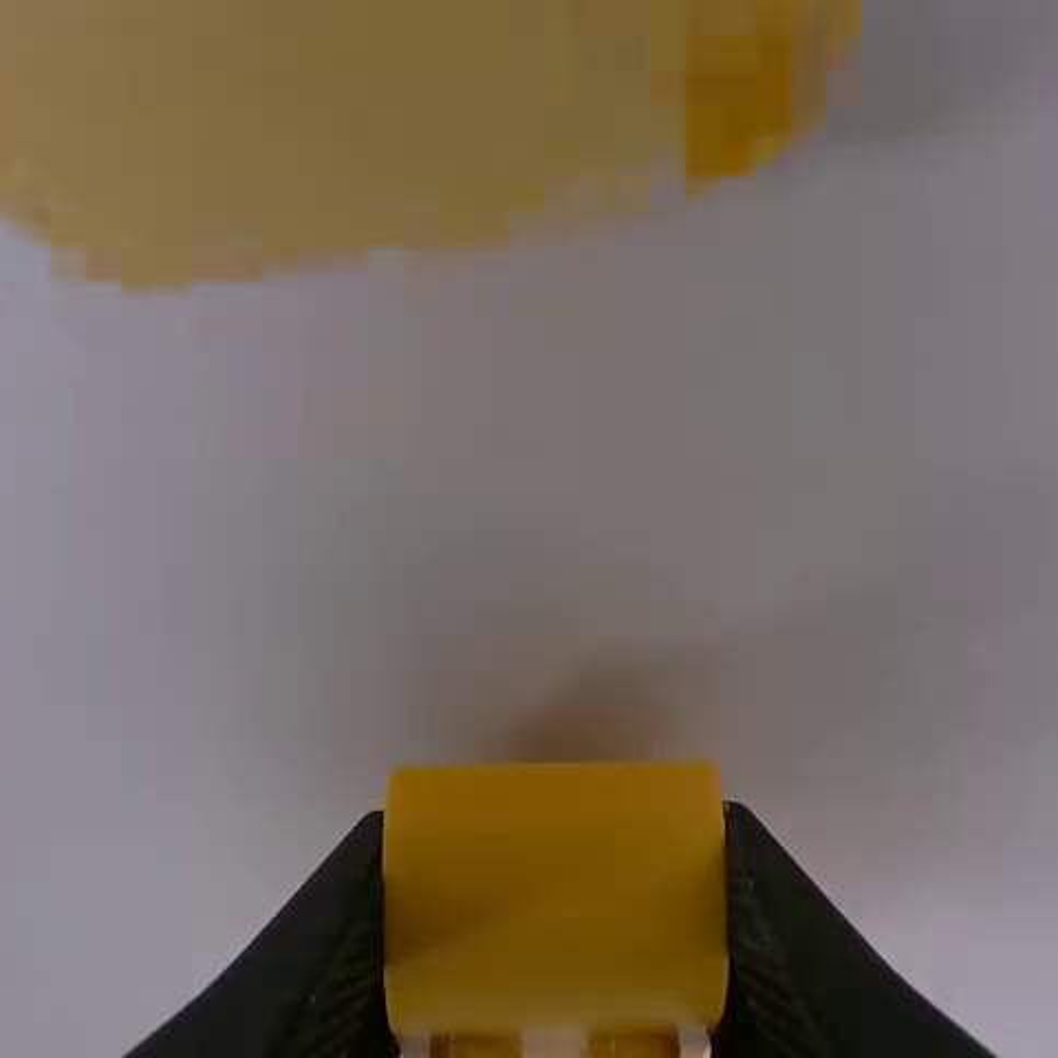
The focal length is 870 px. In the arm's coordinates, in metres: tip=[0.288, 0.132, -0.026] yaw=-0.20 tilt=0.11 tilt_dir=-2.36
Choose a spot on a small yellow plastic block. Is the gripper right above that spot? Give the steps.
Small yellow plastic block: pixel (556, 909)
Going straight down, the gripper lands at: (553, 856)
Offset right in the image ≈ 0.001 m
Offset up in the image ≈ 0.010 m (measured parallel to the ground, though from here the point appears below the landing spot)
Image right, in the arm's axes = (cos(yaw), sin(yaw)) = (cos(-0.20), sin(-0.20)) = (0.980, -0.199)
Image up, in the arm's axes = (-sin(yaw), cos(yaw)) = (0.199, 0.980)
Move = offset right × image right + offset up × image up = 0.001 × (0.980, -0.199) + 0.010 × (0.199, 0.980) = (0.003, 0.010) m
New position = tip + move = (0.288, 0.132) + (0.003, 0.010) = (0.291, 0.142) m
Distance to move = √(0.003² + 0.010²) = 0.010 m
Lined up (within 0.02 m)? 0.010 < 0.02, so yes
